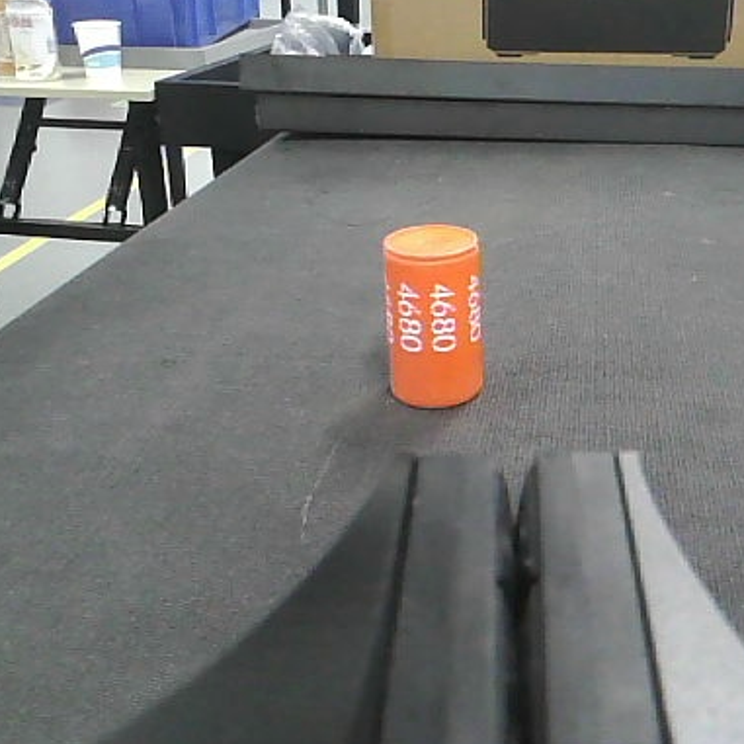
Tell me the distance from the camera to the orange cylinder. -> 17.7 inches.
The orange cylinder - right of the hand or not? (Y/N) -> N.
